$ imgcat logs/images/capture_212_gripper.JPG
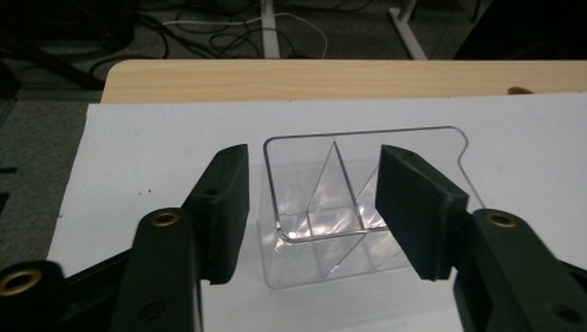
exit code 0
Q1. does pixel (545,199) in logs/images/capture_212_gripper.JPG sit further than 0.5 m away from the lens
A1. Nope

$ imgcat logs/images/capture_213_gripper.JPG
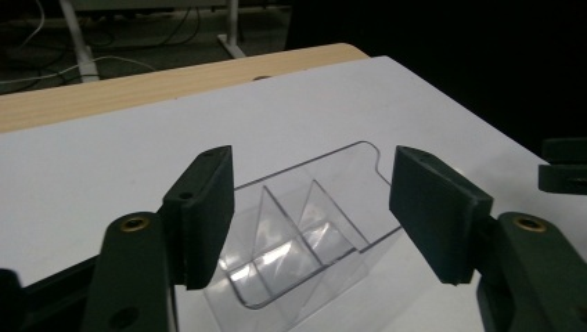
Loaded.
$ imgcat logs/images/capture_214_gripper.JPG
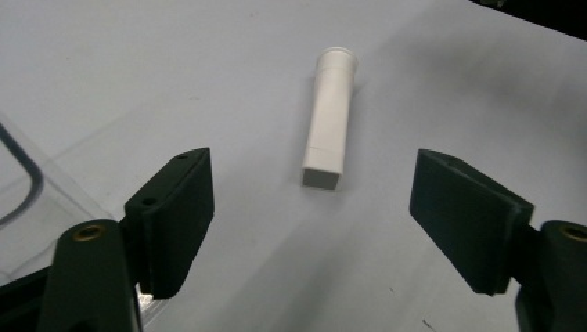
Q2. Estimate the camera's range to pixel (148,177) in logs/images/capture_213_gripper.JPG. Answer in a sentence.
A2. The distance from the camera to pixel (148,177) in logs/images/capture_213_gripper.JPG is 0.280 m.

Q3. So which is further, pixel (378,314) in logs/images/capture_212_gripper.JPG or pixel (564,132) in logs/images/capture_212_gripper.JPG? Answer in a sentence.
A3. Given pixel (378,314) in logs/images/capture_212_gripper.JPG and pixel (564,132) in logs/images/capture_212_gripper.JPG, the farther one from the lens is pixel (564,132) in logs/images/capture_212_gripper.JPG.

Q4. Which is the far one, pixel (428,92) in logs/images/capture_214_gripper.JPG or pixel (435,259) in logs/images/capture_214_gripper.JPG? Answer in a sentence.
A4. Comparing pixel (435,259) in logs/images/capture_214_gripper.JPG and pixel (428,92) in logs/images/capture_214_gripper.JPG, the more distant object is pixel (428,92) in logs/images/capture_214_gripper.JPG.

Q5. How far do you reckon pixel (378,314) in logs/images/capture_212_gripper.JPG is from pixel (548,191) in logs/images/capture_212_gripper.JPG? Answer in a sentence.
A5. The 3D distance between pixel (378,314) in logs/images/capture_212_gripper.JPG and pixel (548,191) in logs/images/capture_212_gripper.JPG comes to 0.231 m.

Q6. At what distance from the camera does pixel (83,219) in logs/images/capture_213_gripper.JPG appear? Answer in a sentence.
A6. Pixel (83,219) in logs/images/capture_213_gripper.JPG appears at a camera distance of 0.242 m.

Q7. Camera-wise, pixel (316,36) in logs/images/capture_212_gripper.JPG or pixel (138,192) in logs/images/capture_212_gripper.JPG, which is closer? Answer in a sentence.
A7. Of pixel (316,36) in logs/images/capture_212_gripper.JPG and pixel (138,192) in logs/images/capture_212_gripper.JPG, the one in front from the camera's view is pixel (138,192) in logs/images/capture_212_gripper.JPG.

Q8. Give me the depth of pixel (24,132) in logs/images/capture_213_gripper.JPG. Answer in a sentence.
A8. Pixel (24,132) in logs/images/capture_213_gripper.JPG has a depth from the camera of 0.291 m.

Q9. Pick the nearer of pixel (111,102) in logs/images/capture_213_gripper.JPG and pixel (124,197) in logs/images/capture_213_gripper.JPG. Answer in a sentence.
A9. Weighing pixel (111,102) in logs/images/capture_213_gripper.JPG against pixel (124,197) in logs/images/capture_213_gripper.JPG for camera distance, the nearer is pixel (124,197) in logs/images/capture_213_gripper.JPG.

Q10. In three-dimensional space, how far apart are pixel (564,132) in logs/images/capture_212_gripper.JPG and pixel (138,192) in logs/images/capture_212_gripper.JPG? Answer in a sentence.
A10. Pixel (138,192) in logs/images/capture_212_gripper.JPG lies at a distance from pixel (564,132) in logs/images/capture_212_gripper.JPG of about 0.474 m.

